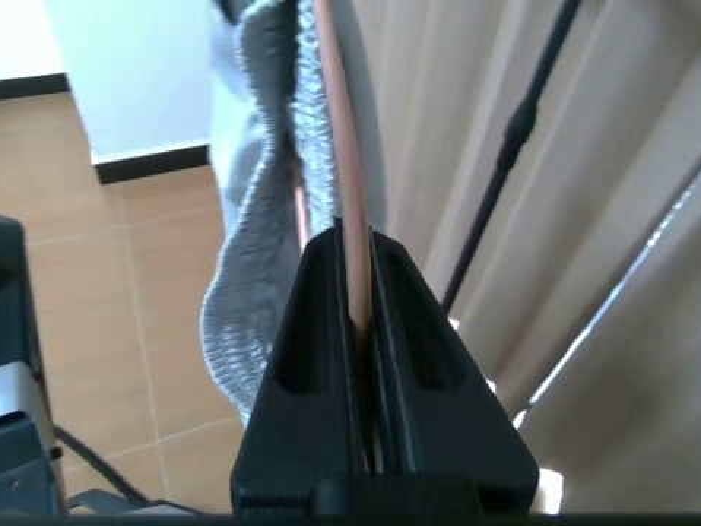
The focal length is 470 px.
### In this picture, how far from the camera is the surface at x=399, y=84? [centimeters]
95.3 cm.

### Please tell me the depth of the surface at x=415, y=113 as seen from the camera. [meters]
0.940 m.

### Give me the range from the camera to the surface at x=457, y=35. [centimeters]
80.2 cm.

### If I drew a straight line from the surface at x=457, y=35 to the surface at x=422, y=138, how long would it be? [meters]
0.213 m.

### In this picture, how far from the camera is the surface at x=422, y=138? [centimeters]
96.9 cm.

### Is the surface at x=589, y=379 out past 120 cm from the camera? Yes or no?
No.

